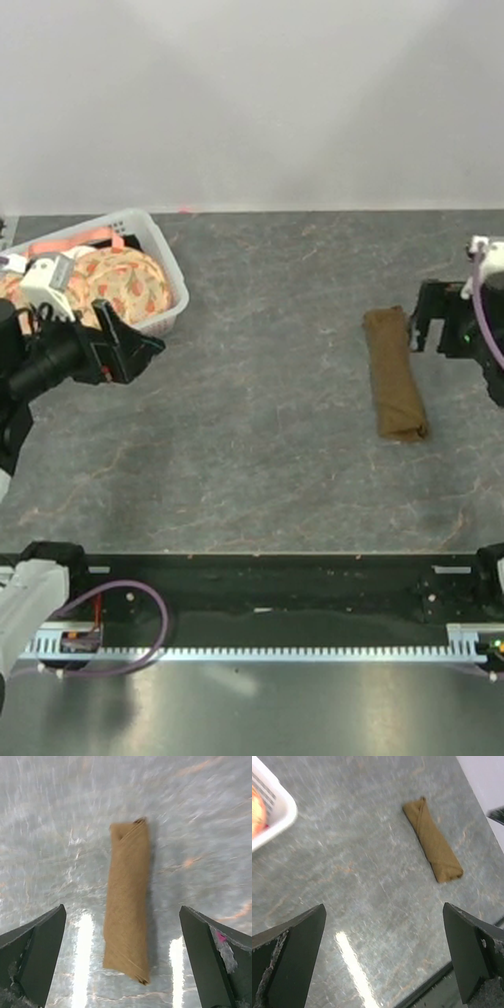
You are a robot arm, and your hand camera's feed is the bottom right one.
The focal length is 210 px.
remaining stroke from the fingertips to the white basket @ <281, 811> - 0.215 m
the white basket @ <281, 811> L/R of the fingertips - Left
